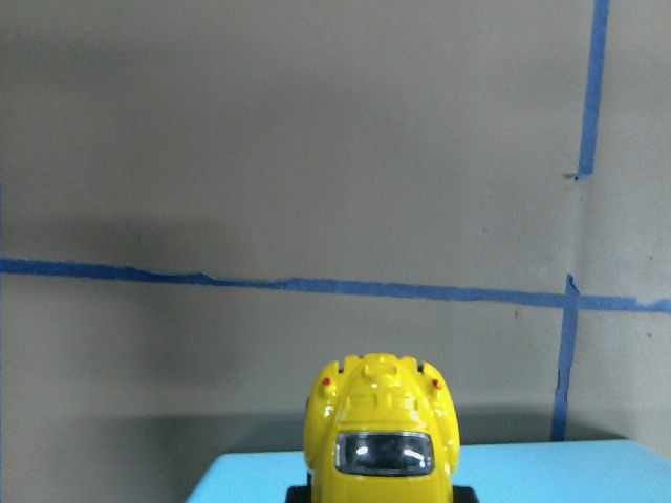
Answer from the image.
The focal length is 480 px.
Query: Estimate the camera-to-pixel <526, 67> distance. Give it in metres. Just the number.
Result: 0.319
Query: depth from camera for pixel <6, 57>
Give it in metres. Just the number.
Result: 0.314
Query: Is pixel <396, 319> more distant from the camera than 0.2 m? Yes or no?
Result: yes
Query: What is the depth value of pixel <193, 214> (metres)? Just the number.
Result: 0.325
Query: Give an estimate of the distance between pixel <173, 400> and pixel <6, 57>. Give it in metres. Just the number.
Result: 0.253
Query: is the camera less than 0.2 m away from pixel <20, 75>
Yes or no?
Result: no
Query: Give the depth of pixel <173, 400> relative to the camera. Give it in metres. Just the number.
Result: 0.335
